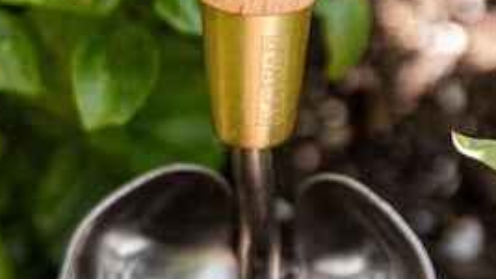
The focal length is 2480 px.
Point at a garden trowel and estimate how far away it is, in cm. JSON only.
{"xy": [214, 278], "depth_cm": 58.5}
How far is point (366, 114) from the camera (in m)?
0.699
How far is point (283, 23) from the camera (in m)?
0.518
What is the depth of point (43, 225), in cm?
61.6
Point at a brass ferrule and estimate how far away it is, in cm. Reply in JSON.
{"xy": [255, 75], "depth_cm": 53.0}
